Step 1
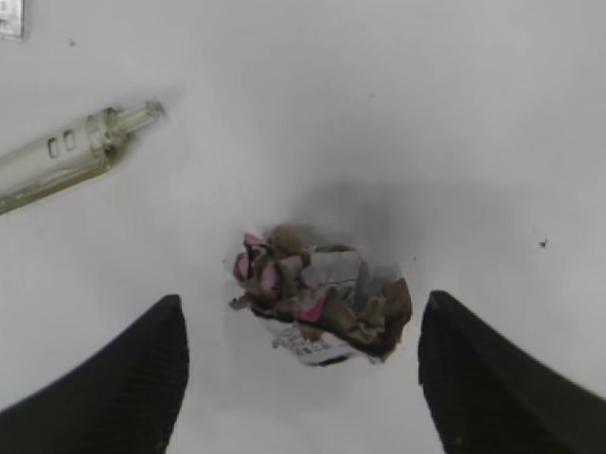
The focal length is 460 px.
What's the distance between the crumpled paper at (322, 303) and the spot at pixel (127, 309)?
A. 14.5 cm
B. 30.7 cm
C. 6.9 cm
C
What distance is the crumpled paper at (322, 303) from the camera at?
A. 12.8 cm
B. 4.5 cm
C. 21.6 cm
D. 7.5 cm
A
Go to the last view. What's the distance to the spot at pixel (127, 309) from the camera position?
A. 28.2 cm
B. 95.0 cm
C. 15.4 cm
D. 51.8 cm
C
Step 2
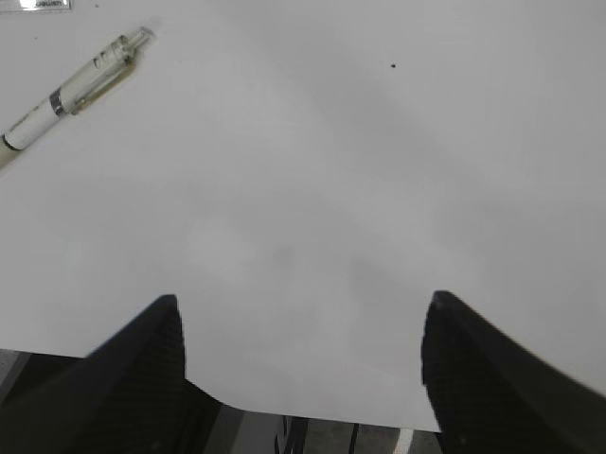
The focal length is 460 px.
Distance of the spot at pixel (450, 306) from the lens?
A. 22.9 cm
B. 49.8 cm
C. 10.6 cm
C
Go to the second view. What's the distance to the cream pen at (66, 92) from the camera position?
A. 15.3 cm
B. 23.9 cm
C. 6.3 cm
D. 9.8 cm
B
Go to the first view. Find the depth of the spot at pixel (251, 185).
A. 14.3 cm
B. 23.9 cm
A
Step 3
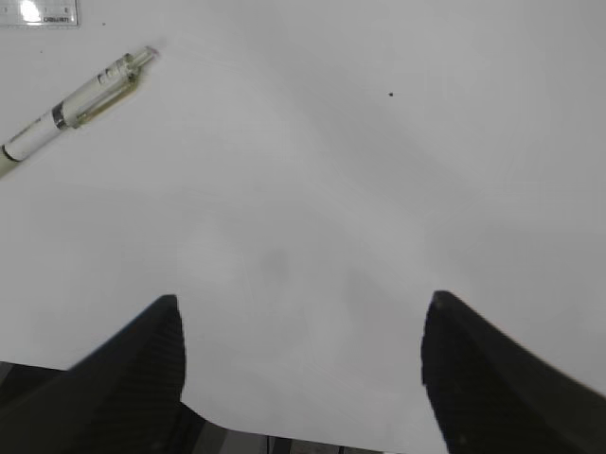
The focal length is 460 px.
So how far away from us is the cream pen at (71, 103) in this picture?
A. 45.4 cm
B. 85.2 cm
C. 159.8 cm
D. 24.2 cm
D
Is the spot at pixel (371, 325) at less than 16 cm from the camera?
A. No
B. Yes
A
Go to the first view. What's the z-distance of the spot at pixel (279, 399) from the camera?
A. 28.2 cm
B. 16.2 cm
B
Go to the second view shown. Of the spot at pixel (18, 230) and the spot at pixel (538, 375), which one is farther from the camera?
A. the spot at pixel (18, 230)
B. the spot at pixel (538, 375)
A
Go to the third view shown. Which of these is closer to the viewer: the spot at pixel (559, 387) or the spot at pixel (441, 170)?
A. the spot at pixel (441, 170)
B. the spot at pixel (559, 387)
B
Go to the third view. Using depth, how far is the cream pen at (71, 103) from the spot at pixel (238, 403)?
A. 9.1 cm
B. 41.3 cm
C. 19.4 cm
C
